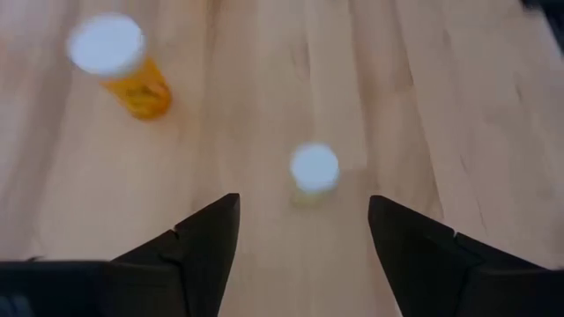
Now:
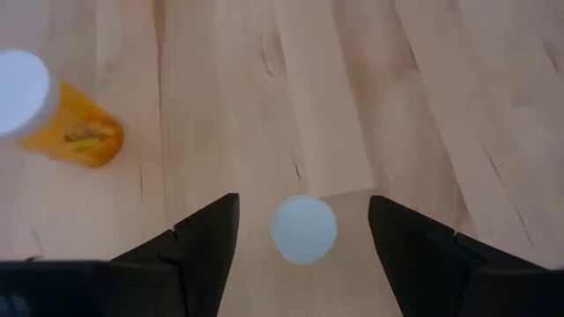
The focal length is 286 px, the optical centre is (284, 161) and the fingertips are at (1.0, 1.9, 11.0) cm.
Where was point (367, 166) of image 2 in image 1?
[364, 152]
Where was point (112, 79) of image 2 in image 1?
[169, 55]
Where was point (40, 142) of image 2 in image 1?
[115, 88]
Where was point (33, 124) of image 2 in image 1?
[116, 73]
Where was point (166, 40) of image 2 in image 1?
[216, 32]
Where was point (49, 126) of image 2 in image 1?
[125, 78]
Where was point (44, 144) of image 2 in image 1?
[117, 91]
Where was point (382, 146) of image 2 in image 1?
[378, 139]
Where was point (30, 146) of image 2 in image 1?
[108, 89]
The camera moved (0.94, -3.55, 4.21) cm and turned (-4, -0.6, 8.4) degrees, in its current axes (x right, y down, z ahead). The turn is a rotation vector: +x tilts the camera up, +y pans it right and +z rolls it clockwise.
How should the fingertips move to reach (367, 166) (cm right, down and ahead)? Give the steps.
Same point in image 1: (364, 152)
Lens distortion: small
Without the rotation = (364, 152) rotated by (4, 0.6, -8.4) degrees = (364, 120)
Disparity in y = 120 - 166 = -46 px
Pixels from centre = 120 - 161 = -41 px
Depth = (focal length * move down - pixels from centre * move ahead) / disparity = (286 * (-3.55) - (-41) * 4.21) / (-46) = (-1015.3 - (-172.61)) / (-46) = -842.69 / (-46) = 18.3 cm
Right of the camera = (x - centre x) * depth / focal length = (367 - 284) * 18.3 / 286 = 5.3 cm
Down from the camera = (y - centre y) * depth / focal length = (166 - 161) * 18.3 / 286 = 0.3 cm
From the fingertips = (right, down, depth) - fingertips = (5.3, 0.3, 18.3) - (1.0, 1.9, 11.0) = (4.3, -1.6, 7.3) cm
Is that point where the fingertips would close? no
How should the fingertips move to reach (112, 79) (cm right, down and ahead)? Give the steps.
Same point in image 1: (169, 55)
Lens distortion: small
Without the rotation = (169, 55) rotated by (4, 0.6, -8.4) degrees = (153, 51)
Disparity in x = 153 - 112 = 41 px
Pixels from centre = 153 - 284 = -131 px
Depth = (focal length * move right - pixels from centre * move ahead) / disparity = (286 * 0.94 - (-131) * 4.21) / 41 = (268.84 - (-551.51)) / 41 = 820.35 / 41 = 20.0 cm
Right of the camera = (x - centre x) * depth / focal length = (112 - 284) * 20.0 / 286 = -12.0 cm
Down from the camera = (y - centre y) * depth / focal length = (79 - 161) * 20.0 / 286 = -5.7 cm
From the fingertips = (right, down, depth) - fingertips = (-12.0, -5.7, 20.0) - (1.0, 1.9, 11.0) = (-13.0, -7.6, 9.0) cm
Is that point where the fingertips would close? no
